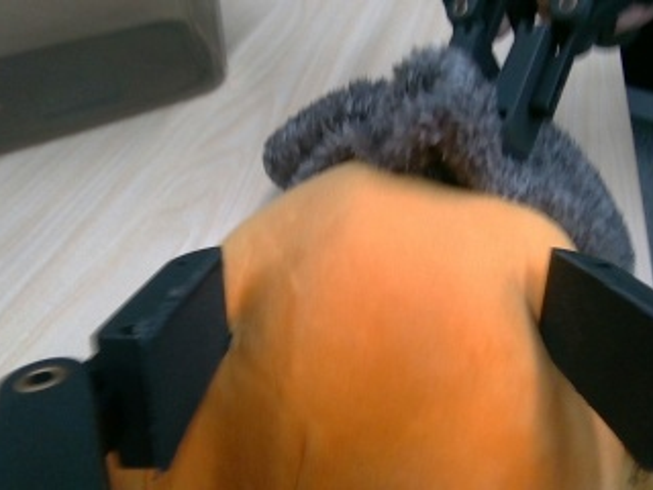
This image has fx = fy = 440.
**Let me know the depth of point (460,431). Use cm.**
7.8 cm

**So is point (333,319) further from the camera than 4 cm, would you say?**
Yes

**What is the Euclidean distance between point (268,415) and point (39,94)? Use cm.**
26.3 cm

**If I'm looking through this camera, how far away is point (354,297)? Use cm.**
8.7 cm

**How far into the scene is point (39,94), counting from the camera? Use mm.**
261 mm

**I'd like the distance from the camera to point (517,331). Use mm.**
89 mm

